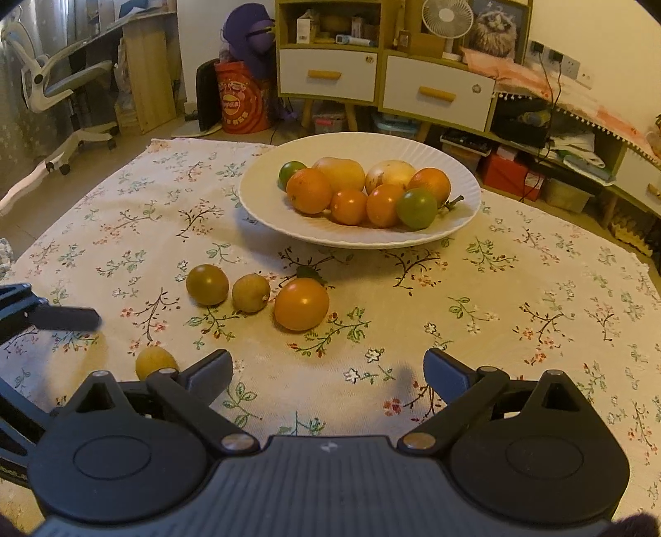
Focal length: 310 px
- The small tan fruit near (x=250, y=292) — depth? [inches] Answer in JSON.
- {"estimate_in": 7.7}
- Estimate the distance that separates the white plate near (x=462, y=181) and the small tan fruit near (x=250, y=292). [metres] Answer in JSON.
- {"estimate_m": 0.208}
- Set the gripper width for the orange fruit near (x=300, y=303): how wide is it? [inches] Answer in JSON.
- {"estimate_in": 1.3}
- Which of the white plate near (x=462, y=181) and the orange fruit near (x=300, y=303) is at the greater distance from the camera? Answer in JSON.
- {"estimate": "white plate"}
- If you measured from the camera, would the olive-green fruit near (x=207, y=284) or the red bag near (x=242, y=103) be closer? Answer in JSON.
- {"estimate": "olive-green fruit"}
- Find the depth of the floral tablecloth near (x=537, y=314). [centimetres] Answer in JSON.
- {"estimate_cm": 20.2}
